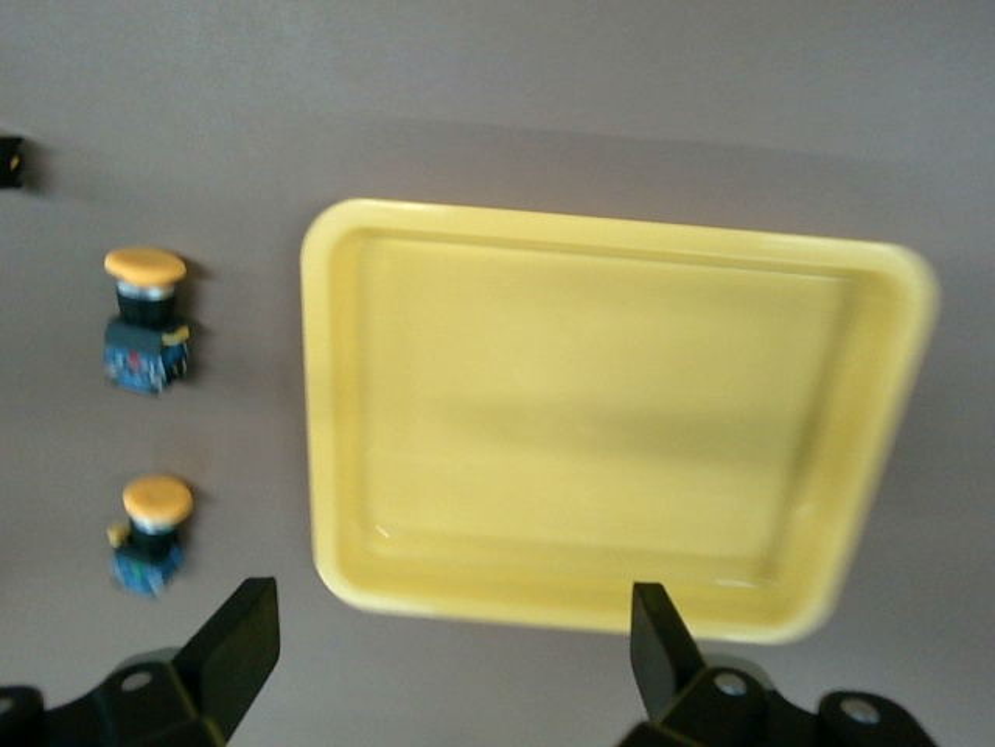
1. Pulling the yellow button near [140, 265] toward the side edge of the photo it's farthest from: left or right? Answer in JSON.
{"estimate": "right"}
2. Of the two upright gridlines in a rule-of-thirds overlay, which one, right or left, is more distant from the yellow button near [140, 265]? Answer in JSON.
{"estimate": "right"}
